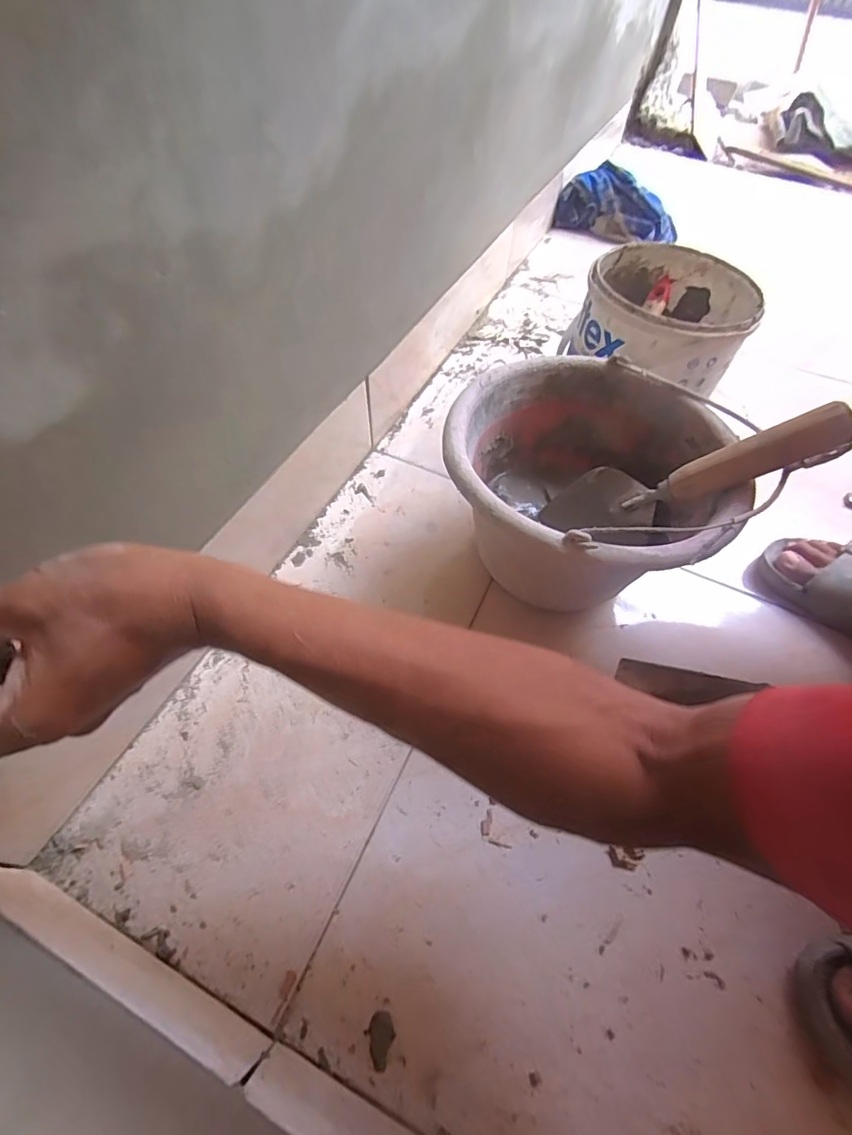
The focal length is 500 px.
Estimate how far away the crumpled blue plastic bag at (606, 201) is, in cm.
101.8
